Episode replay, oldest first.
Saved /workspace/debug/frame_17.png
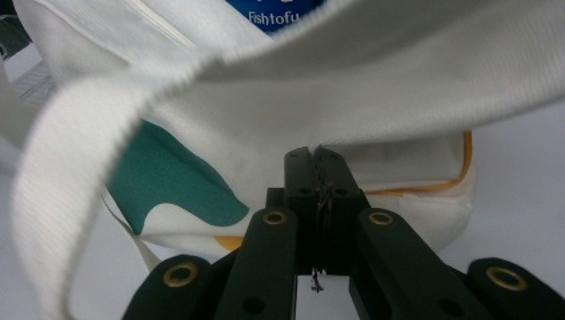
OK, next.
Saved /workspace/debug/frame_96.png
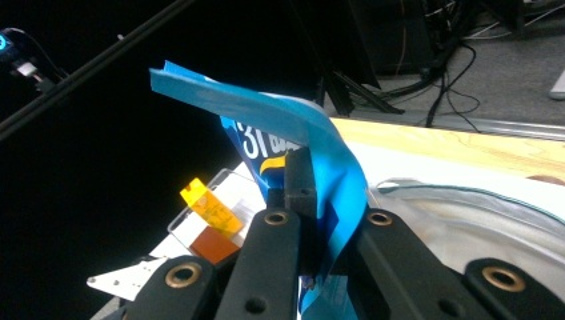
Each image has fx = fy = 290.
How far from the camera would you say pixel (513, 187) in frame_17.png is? Around 204 millimeters.
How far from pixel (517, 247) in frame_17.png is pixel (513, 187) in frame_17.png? Somewhere around 45 millimeters.
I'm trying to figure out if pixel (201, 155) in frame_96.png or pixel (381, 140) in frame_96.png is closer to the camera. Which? Pixel (381, 140) in frame_96.png, by the look of it.
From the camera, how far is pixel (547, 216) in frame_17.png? I'd estimate 189 millimeters.
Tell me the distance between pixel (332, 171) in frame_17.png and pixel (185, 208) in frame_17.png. They're about 128 millimeters apart.
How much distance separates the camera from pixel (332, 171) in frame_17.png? 91 millimeters, roughly.
